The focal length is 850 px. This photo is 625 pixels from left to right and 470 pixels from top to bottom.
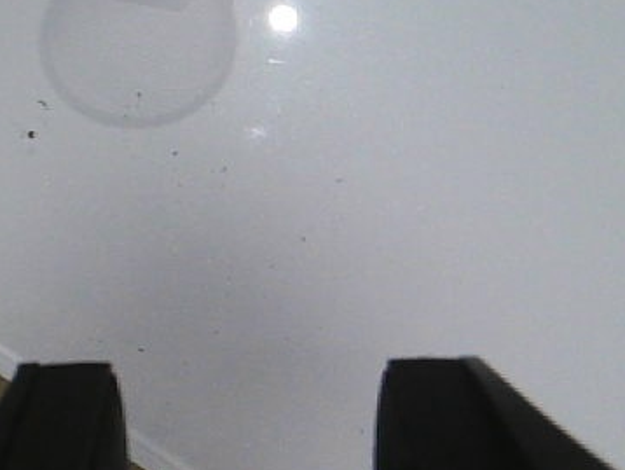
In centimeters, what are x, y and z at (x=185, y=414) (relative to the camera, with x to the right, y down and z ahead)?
(-5.0, 7.0, 33.5)

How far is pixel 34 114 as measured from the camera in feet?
1.223

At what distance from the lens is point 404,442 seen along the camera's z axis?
99 millimetres

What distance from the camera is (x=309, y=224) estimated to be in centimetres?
36.5

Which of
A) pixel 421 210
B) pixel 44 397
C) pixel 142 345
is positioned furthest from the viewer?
pixel 421 210

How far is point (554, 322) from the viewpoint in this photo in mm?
359

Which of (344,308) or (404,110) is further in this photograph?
(404,110)

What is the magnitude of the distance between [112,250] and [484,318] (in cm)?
15.6

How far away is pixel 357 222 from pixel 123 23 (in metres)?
0.145

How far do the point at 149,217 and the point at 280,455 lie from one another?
11.1 cm

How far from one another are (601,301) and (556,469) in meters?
0.295

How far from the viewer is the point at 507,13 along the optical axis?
16.04 inches

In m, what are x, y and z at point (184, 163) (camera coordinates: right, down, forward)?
(-0.056, -0.031, 0.370)

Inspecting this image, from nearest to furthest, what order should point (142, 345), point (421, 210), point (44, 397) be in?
point (44, 397) < point (142, 345) < point (421, 210)

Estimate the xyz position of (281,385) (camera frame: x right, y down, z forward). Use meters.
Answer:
(-0.012, 0.059, 0.342)

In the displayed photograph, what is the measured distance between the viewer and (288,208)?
14.43 inches

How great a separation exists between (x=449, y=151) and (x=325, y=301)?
8.9 centimetres

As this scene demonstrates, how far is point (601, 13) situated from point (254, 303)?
0.215 meters

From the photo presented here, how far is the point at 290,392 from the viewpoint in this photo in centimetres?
34.1

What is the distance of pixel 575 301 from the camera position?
36.2 cm

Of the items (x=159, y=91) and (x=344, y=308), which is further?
(x=159, y=91)

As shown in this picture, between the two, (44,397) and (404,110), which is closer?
(44,397)

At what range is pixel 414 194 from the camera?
1.224ft
